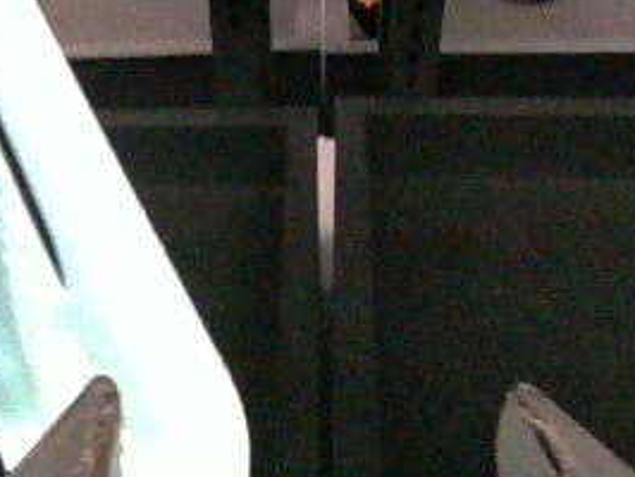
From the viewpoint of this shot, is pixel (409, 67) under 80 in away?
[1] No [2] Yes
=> 2
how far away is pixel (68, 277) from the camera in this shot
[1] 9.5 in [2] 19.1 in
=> 1
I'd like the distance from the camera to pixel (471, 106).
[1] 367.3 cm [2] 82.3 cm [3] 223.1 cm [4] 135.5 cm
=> 2
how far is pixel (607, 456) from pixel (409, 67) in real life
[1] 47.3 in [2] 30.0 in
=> 2
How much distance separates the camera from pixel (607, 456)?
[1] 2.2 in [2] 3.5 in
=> 2
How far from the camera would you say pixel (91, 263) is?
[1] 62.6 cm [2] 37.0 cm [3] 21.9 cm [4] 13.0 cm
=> 3
